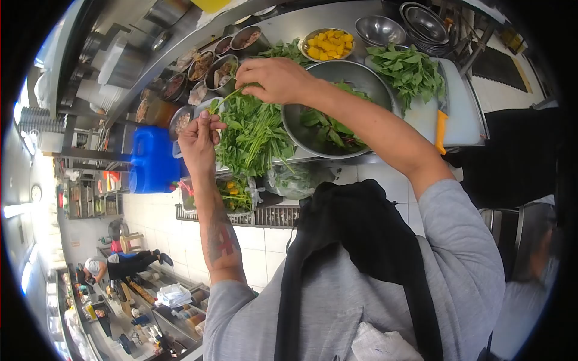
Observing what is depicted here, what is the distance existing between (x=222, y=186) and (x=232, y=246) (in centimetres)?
90.3

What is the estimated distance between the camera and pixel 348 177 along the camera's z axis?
133.6cm

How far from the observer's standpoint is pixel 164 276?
217.3cm

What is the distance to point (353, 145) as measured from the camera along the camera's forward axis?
50.4cm

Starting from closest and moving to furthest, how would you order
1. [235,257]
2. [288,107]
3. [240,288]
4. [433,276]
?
1. [433,276]
2. [240,288]
3. [235,257]
4. [288,107]

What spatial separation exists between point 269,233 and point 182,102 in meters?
1.256

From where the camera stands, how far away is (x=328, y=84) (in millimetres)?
262

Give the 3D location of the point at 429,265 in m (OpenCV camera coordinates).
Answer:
(0.166, 0.092, 0.154)

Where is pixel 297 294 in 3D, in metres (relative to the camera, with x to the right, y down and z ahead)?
(0.013, 0.147, 0.222)

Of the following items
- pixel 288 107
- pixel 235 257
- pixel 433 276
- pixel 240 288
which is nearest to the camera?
pixel 433 276

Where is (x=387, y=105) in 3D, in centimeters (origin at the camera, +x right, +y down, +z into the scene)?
(30.1, -24.8, 46.2)

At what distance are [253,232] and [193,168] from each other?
1.452m

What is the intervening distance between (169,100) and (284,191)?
81.4 cm

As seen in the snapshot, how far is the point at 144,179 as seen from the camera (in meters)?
0.621

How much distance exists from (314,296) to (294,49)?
804 millimetres

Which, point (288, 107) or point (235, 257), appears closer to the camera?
point (235, 257)

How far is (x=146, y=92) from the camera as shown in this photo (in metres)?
0.929

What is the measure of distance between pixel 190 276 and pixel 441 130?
2853 millimetres

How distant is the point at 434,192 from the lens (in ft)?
0.657

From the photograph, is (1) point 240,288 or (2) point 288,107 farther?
(2) point 288,107

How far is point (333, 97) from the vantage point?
0.849 ft

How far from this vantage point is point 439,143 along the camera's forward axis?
411mm
